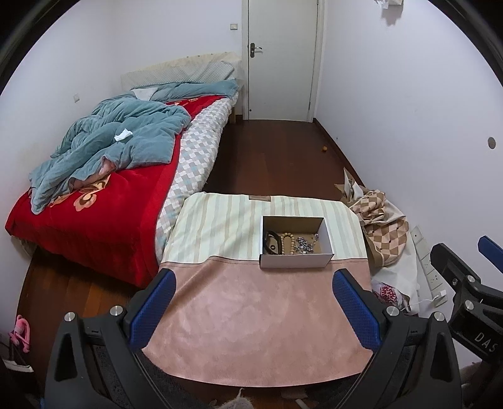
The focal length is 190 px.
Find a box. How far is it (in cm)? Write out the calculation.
Pixel: (306, 227)
Opposite edges: (296, 216), (296, 268)
Span in the image = 268 − 216 = 52 px
Physical span ≈ 13.9 cm
Depth = focal length × physical span / span in the image = 190 × 13.9 / 52 = 50.8 cm
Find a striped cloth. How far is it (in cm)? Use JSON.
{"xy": [213, 225], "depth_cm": 57.1}
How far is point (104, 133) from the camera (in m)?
0.76
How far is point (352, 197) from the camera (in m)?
1.04
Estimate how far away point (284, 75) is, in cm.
186.7
